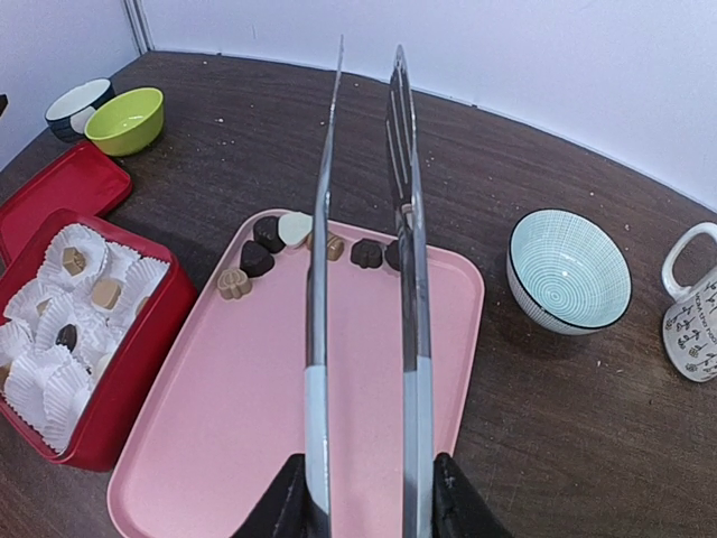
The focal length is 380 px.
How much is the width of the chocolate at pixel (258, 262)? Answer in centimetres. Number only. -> 3.0
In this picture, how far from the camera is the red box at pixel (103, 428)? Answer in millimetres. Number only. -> 206
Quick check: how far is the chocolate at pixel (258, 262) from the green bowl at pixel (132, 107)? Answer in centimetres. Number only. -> 34.5
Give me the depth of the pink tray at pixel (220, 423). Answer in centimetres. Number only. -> 24.6
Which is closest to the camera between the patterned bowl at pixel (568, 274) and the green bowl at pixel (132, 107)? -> patterned bowl
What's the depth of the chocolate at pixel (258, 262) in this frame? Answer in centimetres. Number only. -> 30.8
